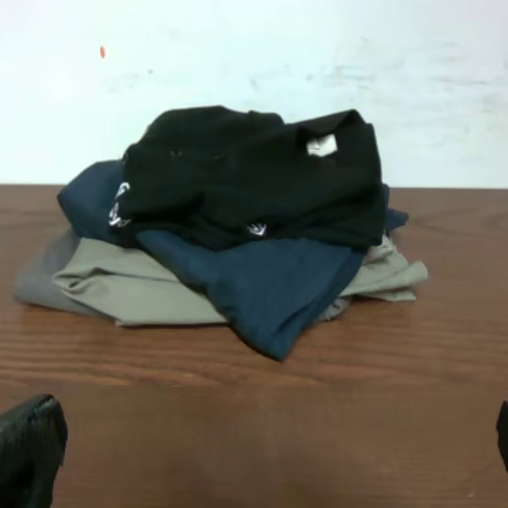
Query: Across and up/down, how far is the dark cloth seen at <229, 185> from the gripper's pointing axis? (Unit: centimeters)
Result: Move the gripper 4.3 centimeters left and 3.7 centimeters down.
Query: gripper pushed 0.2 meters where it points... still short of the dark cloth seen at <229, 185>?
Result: yes
